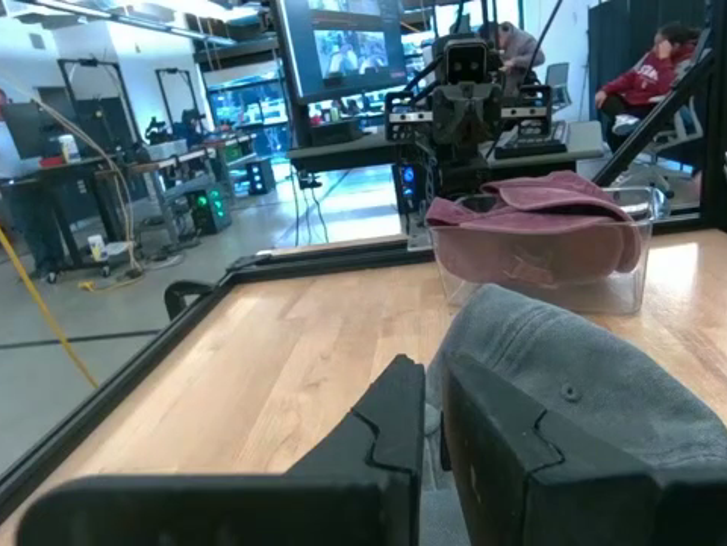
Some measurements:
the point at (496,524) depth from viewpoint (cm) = 7
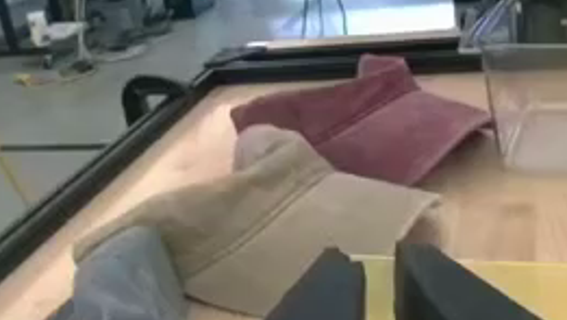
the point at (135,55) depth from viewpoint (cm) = 444
